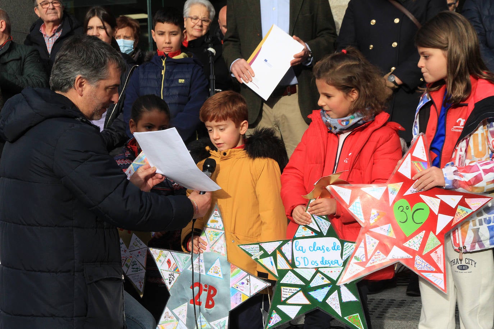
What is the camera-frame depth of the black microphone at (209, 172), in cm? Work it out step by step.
Edges: (211, 158), (201, 194)
Actual span across the line of sight: about 23.2 cm
Apparent span = sqrt((211 - 201)^2 + (194 - 158)^2) = 37 px
Focal length: about 520 px
Depth = focal length * actual span / apparent span = 520 * 23.2 / 37 = 326.1 cm
